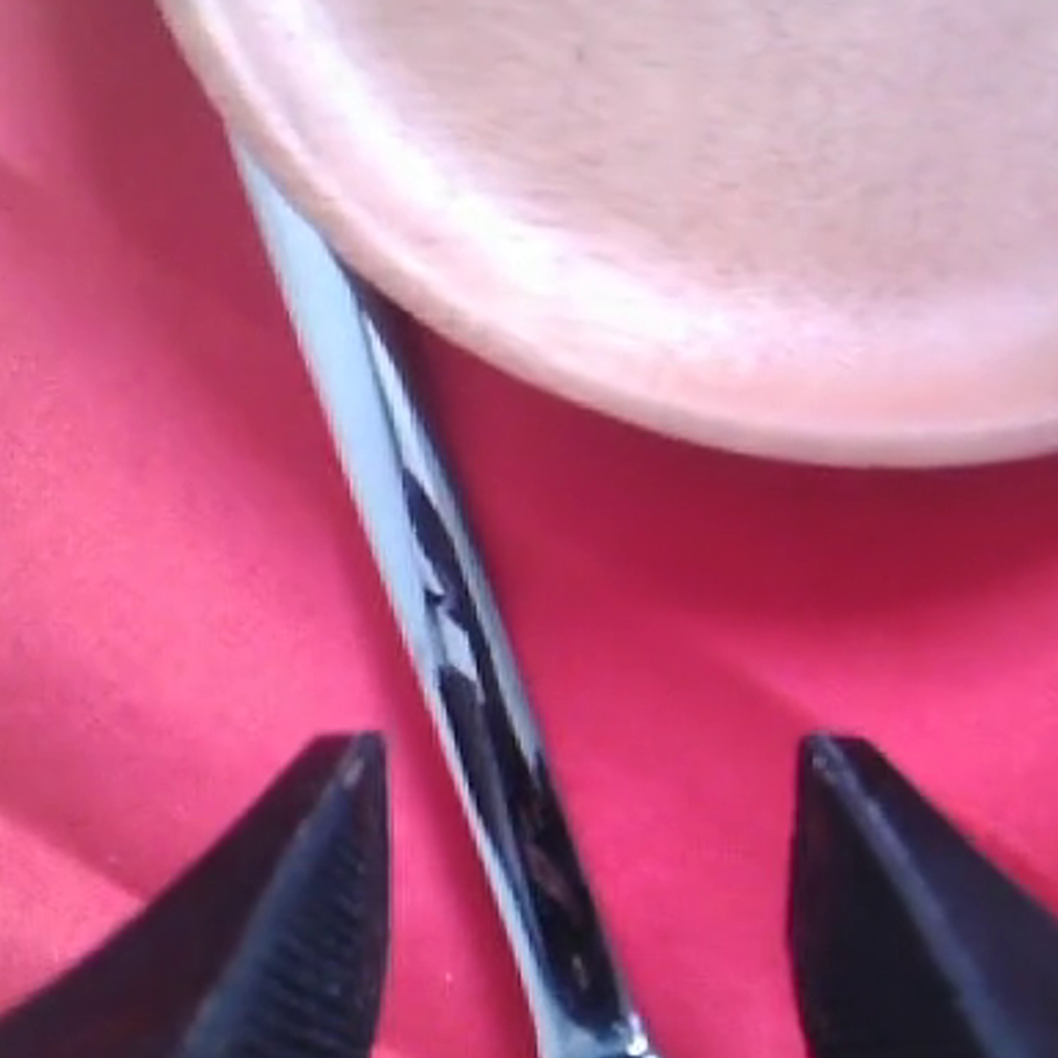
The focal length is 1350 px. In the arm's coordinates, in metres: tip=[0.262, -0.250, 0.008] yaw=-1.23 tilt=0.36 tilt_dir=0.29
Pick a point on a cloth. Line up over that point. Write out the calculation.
Cloth: at (42, 585)
Going straight down, the gripper lands at: (595, 778)
Gap right in the picture ≈ -0.057 m
Gap up in the picture ≈ 0.020 m
Picture right, in the arm's axes = (cos(yaw), sin(yaw)) = (cos(-1.23), sin(-1.23)) = (0.334, -0.942)
Picture up, in the arm's axes = (-sin(yaw), cos(yaw)) = (0.942, 0.334)
Move = gap right * picture right + gap up * picture up = -0.057 * (0.334, -0.942) + 0.020 * (0.942, 0.334) = (0.000, 0.060) m
Target = tip + move = (0.262, -0.250) + (0.000, 0.060) = (0.262, -0.190) m
Length of the move = sqrt(0.000^2 + 0.060^2) = 0.060 m
Lined up before moving (within 0.02 m)? 0.060 >= 0.02, so no
